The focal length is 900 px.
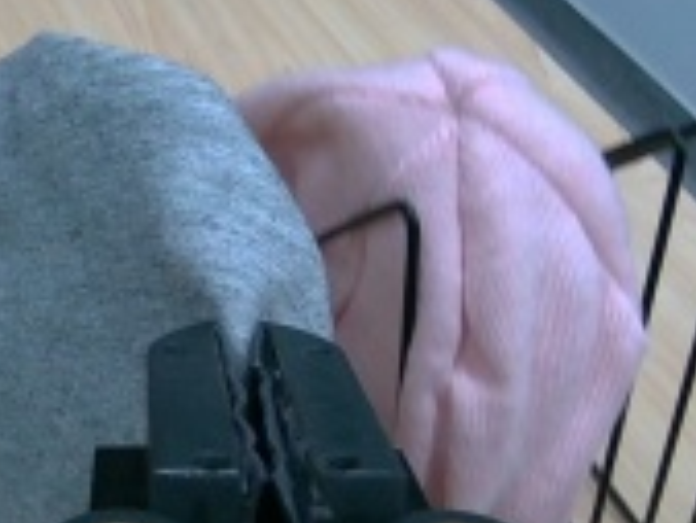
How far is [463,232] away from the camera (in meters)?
0.234

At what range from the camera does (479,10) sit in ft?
2.102

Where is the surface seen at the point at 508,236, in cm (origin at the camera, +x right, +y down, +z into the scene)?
(3.7, -0.5, 23.1)

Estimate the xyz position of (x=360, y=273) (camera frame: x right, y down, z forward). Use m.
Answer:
(0.002, 0.004, 0.245)

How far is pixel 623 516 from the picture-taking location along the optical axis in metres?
0.409

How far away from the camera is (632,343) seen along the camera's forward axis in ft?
0.831

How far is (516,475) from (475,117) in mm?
94

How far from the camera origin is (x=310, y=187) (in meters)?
0.250

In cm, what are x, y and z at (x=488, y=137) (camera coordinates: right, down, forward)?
(3.2, -3.0, 23.3)

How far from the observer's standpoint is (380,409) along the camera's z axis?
0.811ft

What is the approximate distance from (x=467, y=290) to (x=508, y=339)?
1.6 centimetres

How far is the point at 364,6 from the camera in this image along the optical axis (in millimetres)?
608

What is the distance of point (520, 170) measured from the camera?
0.770ft

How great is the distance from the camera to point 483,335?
0.761 feet
